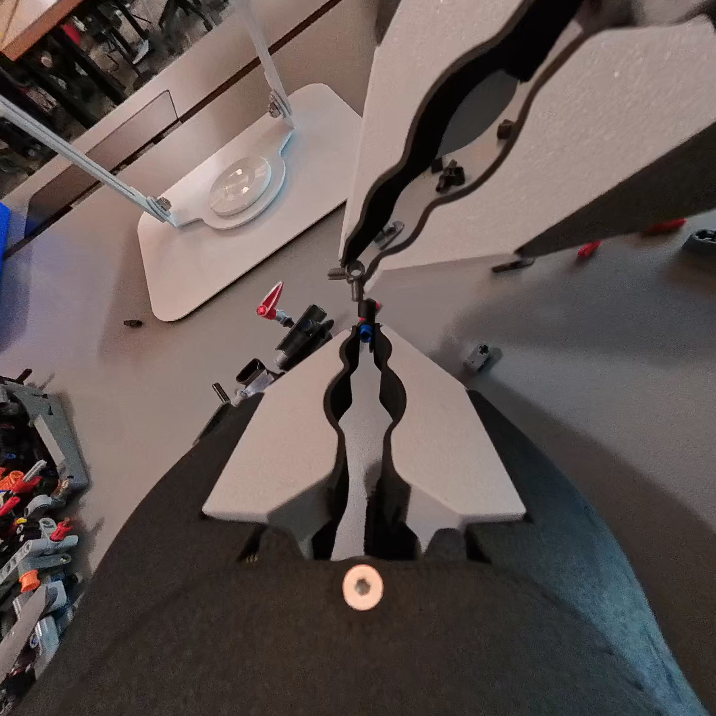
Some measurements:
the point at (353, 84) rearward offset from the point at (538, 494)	0.23 metres
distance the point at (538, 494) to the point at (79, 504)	0.29 metres
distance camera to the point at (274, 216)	0.26 metres
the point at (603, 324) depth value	0.15 metres
